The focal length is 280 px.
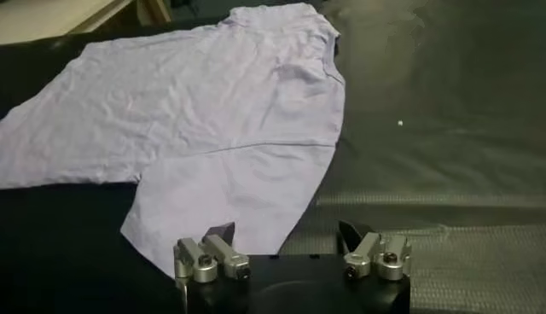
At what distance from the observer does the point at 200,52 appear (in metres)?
0.486

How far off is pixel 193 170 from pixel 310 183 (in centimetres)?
12.3

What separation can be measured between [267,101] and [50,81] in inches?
16.97

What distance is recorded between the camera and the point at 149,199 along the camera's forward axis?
0.908 ft

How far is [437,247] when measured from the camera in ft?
0.691

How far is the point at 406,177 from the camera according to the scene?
25.6 centimetres

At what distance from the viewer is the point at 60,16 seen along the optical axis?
82.8cm

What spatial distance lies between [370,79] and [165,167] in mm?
274

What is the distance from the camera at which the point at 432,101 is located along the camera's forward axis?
0.317m

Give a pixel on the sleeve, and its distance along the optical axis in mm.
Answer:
(231, 196), 269 mm

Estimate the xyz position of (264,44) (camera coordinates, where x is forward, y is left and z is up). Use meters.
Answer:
(0.470, 0.017, 0.196)

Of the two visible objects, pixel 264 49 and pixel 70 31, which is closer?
pixel 264 49

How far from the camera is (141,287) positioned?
0.226 m

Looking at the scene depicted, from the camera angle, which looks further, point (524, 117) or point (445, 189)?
point (524, 117)

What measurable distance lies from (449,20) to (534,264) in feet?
1.280

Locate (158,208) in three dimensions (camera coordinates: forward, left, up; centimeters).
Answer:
(26.8, 11.1, -4.5)

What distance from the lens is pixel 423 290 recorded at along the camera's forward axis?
7.59 inches

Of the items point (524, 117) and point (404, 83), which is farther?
point (404, 83)
